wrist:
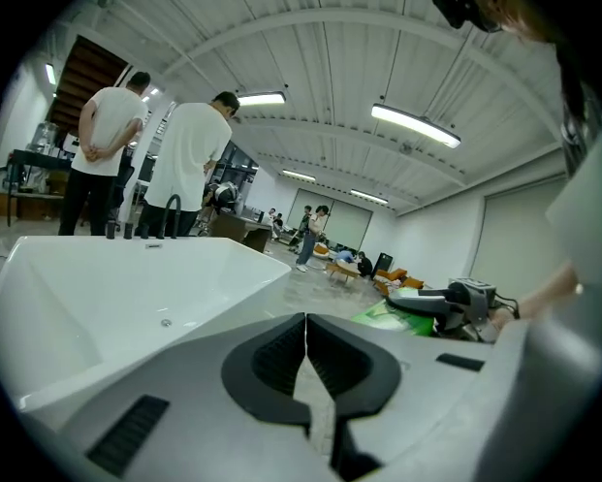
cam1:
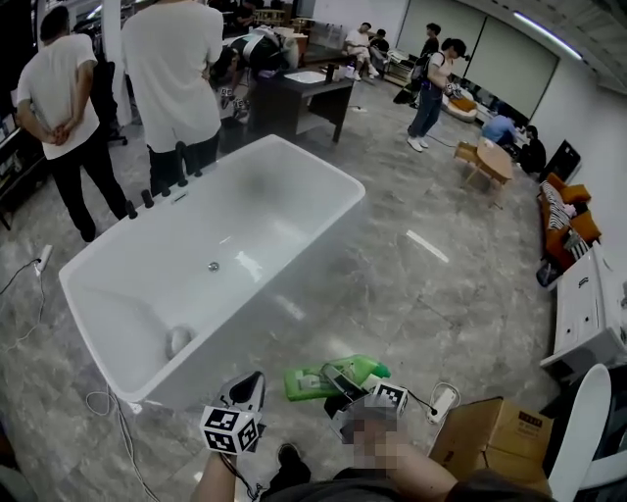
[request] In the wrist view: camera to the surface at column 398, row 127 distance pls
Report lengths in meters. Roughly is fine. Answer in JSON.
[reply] {"estimate_m": 1.7}
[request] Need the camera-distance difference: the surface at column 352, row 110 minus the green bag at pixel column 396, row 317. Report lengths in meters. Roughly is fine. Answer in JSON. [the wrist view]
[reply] {"estimate_m": 1.6}
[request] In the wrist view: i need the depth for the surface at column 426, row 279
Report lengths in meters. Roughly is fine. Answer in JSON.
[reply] {"estimate_m": 2.6}
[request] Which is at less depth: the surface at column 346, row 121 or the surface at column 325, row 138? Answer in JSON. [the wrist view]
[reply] {"estimate": "surface at column 346, row 121"}
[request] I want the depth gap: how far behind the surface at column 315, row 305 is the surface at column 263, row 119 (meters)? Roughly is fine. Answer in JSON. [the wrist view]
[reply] {"estimate_m": 0.8}
